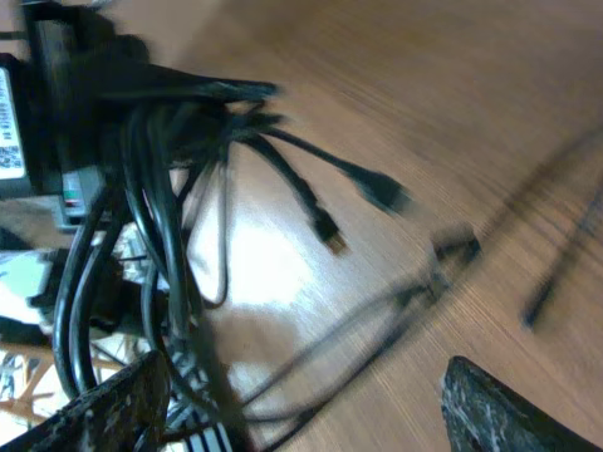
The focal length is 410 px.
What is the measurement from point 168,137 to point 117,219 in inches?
1.69

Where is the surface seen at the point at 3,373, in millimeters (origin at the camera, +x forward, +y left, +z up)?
(2625, 1909, -945)

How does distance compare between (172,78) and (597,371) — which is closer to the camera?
(172,78)

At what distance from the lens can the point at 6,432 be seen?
2189 millimetres

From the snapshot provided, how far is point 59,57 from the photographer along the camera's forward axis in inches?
6.90

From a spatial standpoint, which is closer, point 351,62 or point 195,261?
point 351,62

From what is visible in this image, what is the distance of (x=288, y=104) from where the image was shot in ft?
1.89

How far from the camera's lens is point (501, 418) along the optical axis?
67 millimetres

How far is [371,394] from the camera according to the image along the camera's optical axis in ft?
1.12

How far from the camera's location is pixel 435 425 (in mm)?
303

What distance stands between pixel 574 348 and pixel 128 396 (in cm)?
29.2

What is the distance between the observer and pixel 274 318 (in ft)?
1.45

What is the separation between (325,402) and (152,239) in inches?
10.38

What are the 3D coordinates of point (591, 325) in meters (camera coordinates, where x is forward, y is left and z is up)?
(0.266, -0.193, -0.067)

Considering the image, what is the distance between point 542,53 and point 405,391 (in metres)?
0.32

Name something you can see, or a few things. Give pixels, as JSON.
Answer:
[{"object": "cables", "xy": [162, 215]}]

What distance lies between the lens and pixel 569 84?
0.34m

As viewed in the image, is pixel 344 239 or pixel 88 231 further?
pixel 344 239
